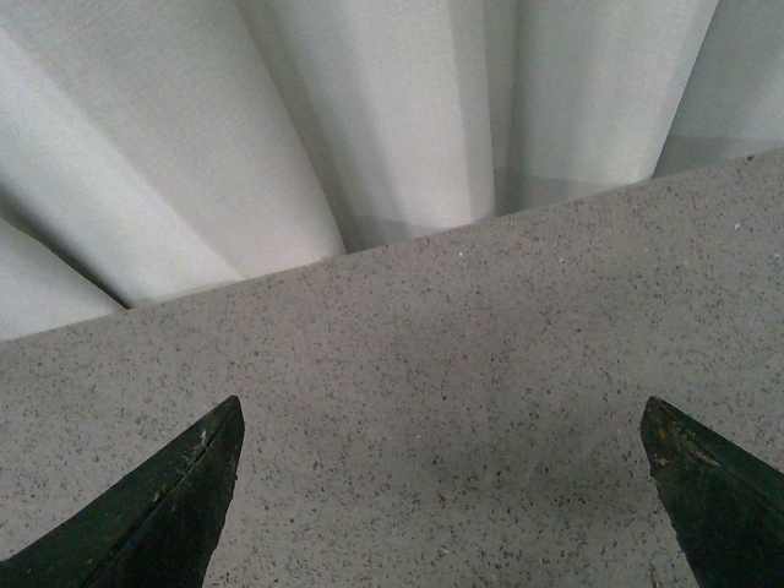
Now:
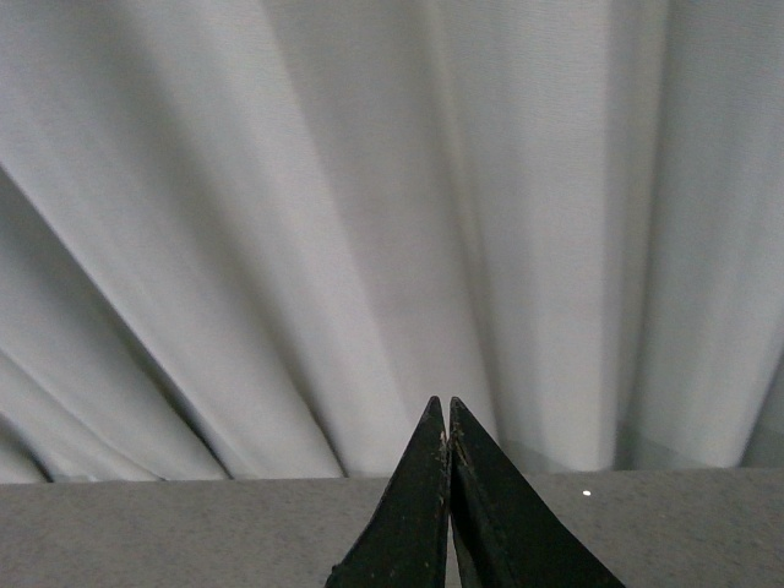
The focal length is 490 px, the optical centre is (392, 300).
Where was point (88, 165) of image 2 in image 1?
out of view
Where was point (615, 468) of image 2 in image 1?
[497, 214]
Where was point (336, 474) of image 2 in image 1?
[109, 309]
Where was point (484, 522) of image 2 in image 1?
on the gripper
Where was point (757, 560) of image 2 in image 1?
[682, 285]
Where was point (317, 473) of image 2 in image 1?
[77, 312]
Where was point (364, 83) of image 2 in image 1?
out of view
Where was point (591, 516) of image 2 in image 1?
[468, 282]
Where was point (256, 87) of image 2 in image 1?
out of view
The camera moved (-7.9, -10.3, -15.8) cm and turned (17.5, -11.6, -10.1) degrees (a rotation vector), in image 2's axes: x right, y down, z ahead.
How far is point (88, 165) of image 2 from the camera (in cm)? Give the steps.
Match in image 1: out of view, so can't triangulate
Depth by eye ≈ 28.7 cm
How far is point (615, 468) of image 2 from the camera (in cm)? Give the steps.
Match in image 1: (497, 214)
Lens distortion: small
Corrected for the turn = (497, 214) rotated by (-17.5, 11.6, 10.1) degrees = (608, 394)
Parallax in y = 394 − 468 = -74 px
Pixels from centre = 394 − 300 = 94 px
Depth = (focal length × move down − pixels from centre × move ahead) / parallax = (490 × (-10.3) − 94 × (-15.8)) / (-74) = (-5047 − (-1485.2)) / (-74) = -3561.8 / (-74) = 48.1 cm
